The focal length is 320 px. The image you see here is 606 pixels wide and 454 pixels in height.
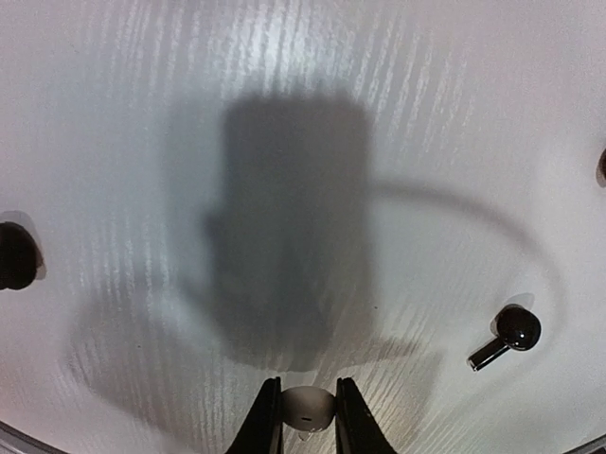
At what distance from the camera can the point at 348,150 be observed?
7.8 cm

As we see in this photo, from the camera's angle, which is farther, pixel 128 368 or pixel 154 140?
pixel 128 368

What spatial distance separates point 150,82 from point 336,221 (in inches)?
2.37

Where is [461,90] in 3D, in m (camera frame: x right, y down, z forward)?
(0.042, -0.036, 0.074)

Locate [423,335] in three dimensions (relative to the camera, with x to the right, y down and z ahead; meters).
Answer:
(0.041, 0.037, 0.102)

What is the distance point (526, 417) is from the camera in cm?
13.8

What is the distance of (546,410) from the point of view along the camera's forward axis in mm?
140

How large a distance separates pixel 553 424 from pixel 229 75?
0.905 ft

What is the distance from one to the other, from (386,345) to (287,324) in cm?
3.5

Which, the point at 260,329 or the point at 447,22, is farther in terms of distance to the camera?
the point at 260,329

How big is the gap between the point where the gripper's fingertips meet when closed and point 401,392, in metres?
0.043

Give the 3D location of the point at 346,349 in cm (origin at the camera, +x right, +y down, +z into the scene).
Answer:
(1.4, 4.1, 10.1)

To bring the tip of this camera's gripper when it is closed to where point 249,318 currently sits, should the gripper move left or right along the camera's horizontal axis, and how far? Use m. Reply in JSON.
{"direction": "left", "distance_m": 0.018}

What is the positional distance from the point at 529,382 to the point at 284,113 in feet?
0.548

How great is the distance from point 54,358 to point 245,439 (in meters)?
0.098

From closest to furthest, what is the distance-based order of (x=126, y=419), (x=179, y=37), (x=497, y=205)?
(x=179, y=37) < (x=497, y=205) < (x=126, y=419)

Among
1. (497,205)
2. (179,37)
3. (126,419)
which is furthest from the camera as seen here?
(126,419)

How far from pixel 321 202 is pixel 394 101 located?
0.105ft

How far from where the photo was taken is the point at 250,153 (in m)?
0.077

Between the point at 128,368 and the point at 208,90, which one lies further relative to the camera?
the point at 128,368

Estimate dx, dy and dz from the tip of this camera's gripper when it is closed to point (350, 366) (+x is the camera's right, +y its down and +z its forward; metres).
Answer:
(0.015, -0.004, 0.011)

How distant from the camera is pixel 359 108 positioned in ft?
0.245

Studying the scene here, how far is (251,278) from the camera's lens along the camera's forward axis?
89 millimetres

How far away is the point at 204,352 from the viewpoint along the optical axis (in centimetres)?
9.8

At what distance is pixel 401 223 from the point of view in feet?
0.283

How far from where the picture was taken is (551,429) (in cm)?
15.5

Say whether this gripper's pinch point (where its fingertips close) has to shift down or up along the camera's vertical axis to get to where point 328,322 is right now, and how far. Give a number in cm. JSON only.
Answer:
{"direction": "up", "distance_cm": 2.3}
